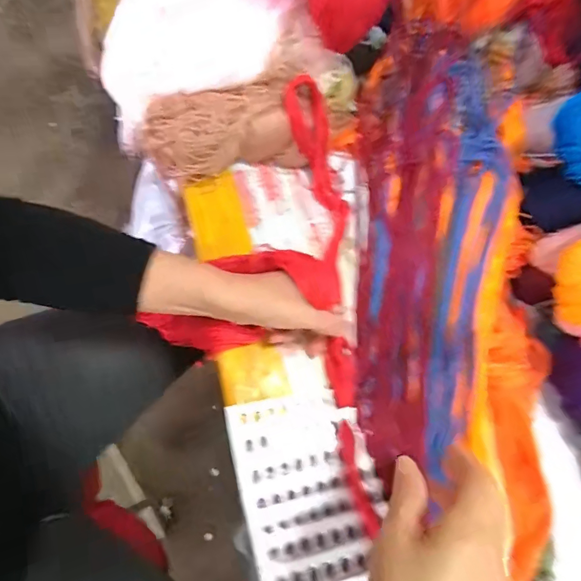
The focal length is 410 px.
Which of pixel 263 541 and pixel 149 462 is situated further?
pixel 149 462

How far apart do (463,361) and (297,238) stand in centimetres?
21.7

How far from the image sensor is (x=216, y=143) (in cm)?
44.7

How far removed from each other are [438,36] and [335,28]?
0.148 metres

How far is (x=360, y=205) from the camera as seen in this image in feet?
1.672

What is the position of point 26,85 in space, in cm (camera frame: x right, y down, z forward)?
(-91.7, -71.3, 132.1)

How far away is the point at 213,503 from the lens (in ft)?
3.043

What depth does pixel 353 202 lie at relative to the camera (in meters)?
0.520

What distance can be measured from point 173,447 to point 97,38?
0.832 metres

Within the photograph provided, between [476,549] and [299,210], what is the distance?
363mm

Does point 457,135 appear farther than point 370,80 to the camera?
No

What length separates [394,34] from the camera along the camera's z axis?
50.3cm

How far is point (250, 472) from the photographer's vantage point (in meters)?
0.360

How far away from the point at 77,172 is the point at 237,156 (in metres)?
1.058

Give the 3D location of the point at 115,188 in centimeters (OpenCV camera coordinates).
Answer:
(-61.0, -35.6, 135.9)

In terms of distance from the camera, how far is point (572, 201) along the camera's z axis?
0.416 metres

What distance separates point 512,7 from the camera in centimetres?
48.9

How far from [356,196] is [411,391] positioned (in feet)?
0.800

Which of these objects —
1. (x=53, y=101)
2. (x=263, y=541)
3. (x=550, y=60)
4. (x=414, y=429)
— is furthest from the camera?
(x=53, y=101)

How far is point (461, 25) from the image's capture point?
50.4 cm

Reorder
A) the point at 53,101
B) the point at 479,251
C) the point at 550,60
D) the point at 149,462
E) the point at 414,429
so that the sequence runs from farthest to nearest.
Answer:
the point at 53,101 > the point at 149,462 > the point at 550,60 > the point at 479,251 > the point at 414,429

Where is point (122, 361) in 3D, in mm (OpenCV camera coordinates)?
(-231, 98, 540)

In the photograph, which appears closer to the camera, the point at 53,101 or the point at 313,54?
the point at 313,54
